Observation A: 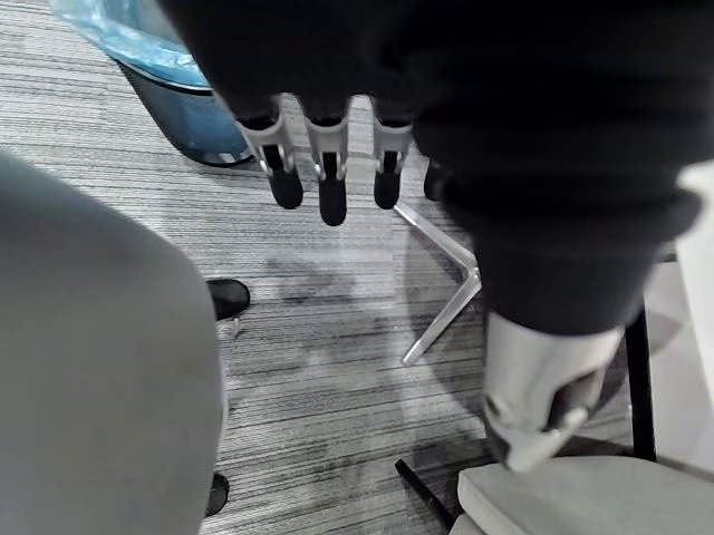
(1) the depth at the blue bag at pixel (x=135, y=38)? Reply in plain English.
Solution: The depth of the blue bag at pixel (x=135, y=38) is 9.8 inches.
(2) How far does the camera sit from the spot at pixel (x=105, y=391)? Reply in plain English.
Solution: The range from the camera to the spot at pixel (x=105, y=391) is 3.9 inches.
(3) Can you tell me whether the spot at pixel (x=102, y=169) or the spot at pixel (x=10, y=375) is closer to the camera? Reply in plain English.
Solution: Looking at the spot at pixel (x=102, y=169) and the spot at pixel (x=10, y=375), the camera sits closer to the spot at pixel (x=10, y=375).
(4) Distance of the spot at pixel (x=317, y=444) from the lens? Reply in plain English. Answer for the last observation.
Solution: The estimated depth of the spot at pixel (x=317, y=444) from the camera is 23.0 inches.
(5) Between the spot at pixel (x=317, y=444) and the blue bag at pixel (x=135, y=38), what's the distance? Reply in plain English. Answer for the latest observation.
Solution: From the spot at pixel (x=317, y=444) to the blue bag at pixel (x=135, y=38) it is 22.8 inches.
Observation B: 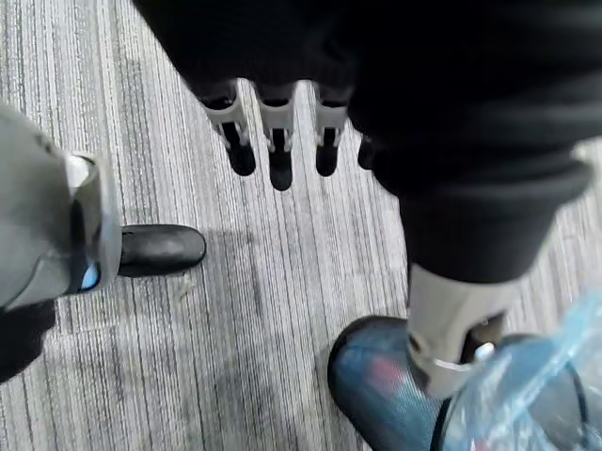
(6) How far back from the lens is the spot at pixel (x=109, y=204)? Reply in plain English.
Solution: From where the picture was taken, the spot at pixel (x=109, y=204) is about 4.8 inches away.
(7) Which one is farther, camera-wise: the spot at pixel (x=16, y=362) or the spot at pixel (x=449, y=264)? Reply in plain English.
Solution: Between the spot at pixel (x=449, y=264) and the spot at pixel (x=16, y=362), the one that lies farther from the camera is the spot at pixel (x=16, y=362).
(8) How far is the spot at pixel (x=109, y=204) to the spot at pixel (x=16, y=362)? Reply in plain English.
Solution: Going straight from the spot at pixel (x=109, y=204) to the spot at pixel (x=16, y=362) covers 2.6 inches.
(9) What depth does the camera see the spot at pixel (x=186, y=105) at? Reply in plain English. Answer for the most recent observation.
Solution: The depth of the spot at pixel (x=186, y=105) is 16.2 inches.
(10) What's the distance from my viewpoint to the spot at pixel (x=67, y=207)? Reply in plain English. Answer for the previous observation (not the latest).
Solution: The distance between the camera and the spot at pixel (x=67, y=207) comes out to 4.1 inches.
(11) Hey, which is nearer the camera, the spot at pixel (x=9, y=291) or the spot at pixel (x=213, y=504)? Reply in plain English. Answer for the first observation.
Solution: In the comparison between the spot at pixel (x=9, y=291) and the spot at pixel (x=213, y=504), the closer to the camera is the spot at pixel (x=9, y=291).
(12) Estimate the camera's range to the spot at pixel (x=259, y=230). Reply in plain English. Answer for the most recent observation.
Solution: The camera is separated from the spot at pixel (x=259, y=230) by 16.9 inches.
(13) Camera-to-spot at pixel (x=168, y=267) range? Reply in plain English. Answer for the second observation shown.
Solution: From the lens, the spot at pixel (x=168, y=267) is about 14.2 inches away.
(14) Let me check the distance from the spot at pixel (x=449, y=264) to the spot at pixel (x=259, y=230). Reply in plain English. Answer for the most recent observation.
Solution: The estimated distance from the spot at pixel (x=259, y=230) to the spot at pixel (x=449, y=264) is 15.2 inches.
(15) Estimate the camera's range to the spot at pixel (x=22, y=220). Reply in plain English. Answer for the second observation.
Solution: Looking through the camera, the spot at pixel (x=22, y=220) is about 3.3 inches away.
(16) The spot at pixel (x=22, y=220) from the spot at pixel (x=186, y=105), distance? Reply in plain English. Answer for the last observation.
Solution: Between the spot at pixel (x=22, y=220) and the spot at pixel (x=186, y=105), the distance is 15.1 inches.
